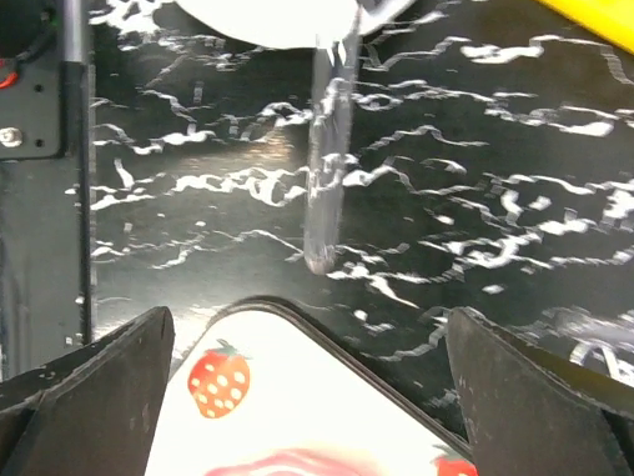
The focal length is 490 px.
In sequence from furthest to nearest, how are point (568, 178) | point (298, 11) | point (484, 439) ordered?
point (568, 178)
point (298, 11)
point (484, 439)

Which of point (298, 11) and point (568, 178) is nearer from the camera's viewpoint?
point (298, 11)

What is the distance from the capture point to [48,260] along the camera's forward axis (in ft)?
1.174

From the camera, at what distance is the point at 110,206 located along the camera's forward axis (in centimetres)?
36.0

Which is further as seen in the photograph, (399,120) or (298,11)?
(399,120)

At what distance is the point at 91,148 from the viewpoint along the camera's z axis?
363mm

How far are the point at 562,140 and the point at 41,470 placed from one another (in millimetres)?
367

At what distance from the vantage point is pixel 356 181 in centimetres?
35.3

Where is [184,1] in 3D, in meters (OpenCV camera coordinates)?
(-0.086, -0.153, 0.319)

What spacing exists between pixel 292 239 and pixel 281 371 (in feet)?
0.311

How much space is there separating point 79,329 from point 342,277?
198 millimetres

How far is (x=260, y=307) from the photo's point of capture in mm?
336

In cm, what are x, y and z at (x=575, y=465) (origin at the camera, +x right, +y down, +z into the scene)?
(4.0, 3.5, 7.4)

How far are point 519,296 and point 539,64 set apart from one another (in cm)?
16.7

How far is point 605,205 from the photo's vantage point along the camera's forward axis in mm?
347

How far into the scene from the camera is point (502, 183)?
13.78 inches

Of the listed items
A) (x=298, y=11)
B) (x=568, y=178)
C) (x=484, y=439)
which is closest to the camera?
(x=484, y=439)

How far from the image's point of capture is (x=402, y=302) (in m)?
0.349

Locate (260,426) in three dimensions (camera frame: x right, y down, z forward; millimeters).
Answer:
(-41, 135, 345)

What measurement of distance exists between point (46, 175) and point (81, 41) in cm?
10.3

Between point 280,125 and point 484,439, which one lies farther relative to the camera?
point 280,125

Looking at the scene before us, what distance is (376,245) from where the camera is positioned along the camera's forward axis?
0.351 metres

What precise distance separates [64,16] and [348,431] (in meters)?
0.368
